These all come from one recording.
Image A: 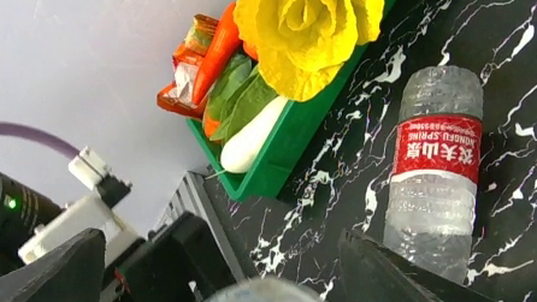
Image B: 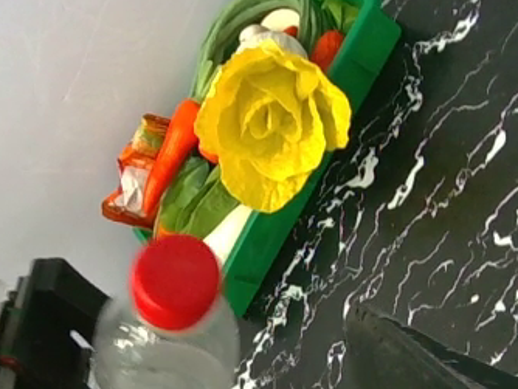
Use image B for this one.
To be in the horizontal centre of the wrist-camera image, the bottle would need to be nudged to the right.
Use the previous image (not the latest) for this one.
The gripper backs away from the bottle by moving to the left.
